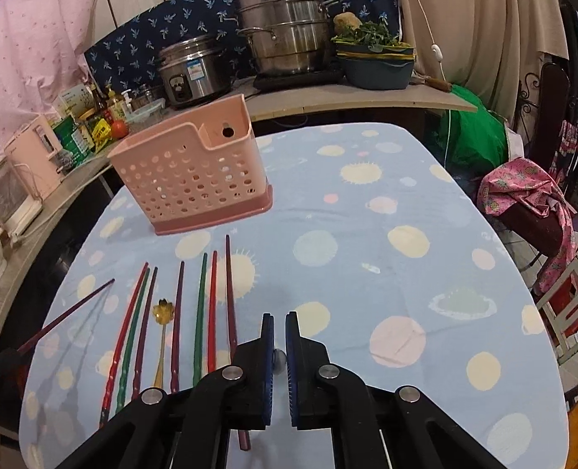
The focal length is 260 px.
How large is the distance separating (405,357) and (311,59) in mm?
801

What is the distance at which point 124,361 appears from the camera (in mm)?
211

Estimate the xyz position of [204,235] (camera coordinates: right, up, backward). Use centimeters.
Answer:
(-11.0, -0.1, -32.6)

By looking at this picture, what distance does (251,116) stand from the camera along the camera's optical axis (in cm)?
56.9

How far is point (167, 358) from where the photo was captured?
210 millimetres

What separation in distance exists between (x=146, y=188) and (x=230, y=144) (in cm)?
13.0

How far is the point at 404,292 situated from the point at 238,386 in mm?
192

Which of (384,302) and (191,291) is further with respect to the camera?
(191,291)

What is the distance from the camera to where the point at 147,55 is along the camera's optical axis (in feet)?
2.79

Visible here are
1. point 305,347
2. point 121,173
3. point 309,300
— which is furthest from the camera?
point 121,173

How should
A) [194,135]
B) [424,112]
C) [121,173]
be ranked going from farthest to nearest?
[424,112]
[121,173]
[194,135]

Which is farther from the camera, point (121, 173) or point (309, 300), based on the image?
point (121, 173)

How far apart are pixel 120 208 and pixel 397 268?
0.52m

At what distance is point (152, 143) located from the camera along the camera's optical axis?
25.1 centimetres

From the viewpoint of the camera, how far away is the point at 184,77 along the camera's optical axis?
711 millimetres

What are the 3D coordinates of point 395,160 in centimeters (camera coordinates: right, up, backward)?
(17.0, 12.1, -37.9)

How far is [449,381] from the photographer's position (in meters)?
0.15

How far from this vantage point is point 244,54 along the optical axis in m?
0.93

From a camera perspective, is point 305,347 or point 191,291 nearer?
point 305,347

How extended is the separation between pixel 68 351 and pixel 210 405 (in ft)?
1.12

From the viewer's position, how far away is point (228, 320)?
23.1 centimetres

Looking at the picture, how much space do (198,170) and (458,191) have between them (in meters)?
0.35

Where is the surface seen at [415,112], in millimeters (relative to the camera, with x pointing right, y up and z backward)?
(369, 365, -636)
